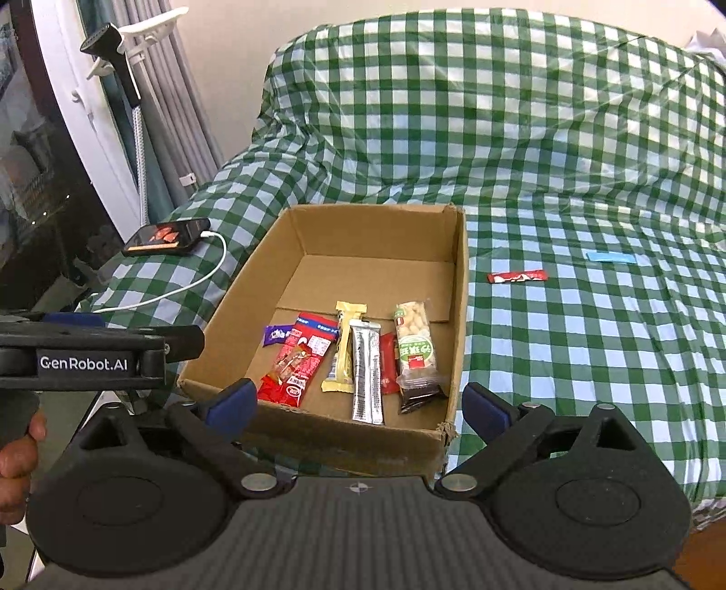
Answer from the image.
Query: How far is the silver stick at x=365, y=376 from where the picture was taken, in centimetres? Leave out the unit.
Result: 37.2
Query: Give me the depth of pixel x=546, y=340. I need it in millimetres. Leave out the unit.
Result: 426
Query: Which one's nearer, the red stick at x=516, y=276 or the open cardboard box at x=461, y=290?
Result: open cardboard box
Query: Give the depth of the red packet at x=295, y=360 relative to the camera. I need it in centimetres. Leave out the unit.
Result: 40.8
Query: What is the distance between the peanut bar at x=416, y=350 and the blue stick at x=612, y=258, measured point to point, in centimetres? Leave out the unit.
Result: 44.7
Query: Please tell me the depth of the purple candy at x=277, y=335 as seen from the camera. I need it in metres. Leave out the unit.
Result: 0.458
